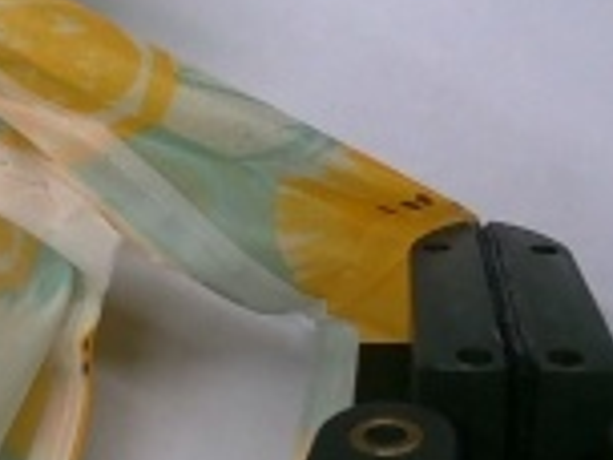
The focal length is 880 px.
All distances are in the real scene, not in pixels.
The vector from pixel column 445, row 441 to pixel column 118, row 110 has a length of 5.1 centimetres.
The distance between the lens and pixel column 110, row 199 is 9.8 centimetres.
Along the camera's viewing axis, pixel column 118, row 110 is 9.6 centimetres out.
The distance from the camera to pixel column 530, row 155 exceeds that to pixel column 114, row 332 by 3.0 centimetres.
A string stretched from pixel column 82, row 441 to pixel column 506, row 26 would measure 9.6 centimetres.
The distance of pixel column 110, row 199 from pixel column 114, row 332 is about 1.7 centimetres.
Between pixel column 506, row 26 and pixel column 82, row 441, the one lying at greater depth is pixel column 506, row 26.
